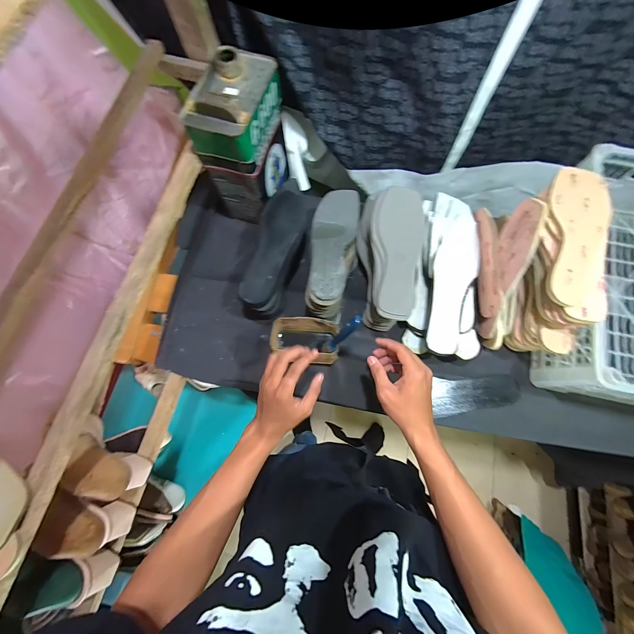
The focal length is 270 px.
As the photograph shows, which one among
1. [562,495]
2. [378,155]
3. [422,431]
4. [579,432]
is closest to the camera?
[422,431]

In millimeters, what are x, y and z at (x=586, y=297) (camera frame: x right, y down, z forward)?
(398, -28, 399)

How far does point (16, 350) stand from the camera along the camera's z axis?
2.125ft

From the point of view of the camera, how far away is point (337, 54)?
51.8 centimetres

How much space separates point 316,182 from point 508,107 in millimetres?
519

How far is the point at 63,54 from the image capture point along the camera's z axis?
0.599m

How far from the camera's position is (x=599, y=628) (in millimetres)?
827

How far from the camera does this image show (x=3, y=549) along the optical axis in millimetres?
313

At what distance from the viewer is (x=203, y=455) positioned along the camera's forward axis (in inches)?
29.82

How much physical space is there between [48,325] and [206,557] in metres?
0.740

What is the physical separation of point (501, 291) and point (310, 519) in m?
0.467

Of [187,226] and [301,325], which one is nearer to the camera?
[301,325]

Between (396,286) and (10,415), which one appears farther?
(10,415)

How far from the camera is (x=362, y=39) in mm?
483

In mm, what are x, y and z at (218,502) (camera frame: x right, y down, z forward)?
(-135, 255, 371)

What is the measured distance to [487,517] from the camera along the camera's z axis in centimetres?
32.5

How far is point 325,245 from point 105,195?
0.718m

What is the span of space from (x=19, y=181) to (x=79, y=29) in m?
0.363

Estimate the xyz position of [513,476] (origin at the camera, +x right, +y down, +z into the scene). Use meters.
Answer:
(0.879, 0.714, 1.210)

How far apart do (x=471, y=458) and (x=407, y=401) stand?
120.2 centimetres

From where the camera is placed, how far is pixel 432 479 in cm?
35.9

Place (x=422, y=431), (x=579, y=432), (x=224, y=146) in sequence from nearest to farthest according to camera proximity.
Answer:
(x=422, y=431)
(x=224, y=146)
(x=579, y=432)
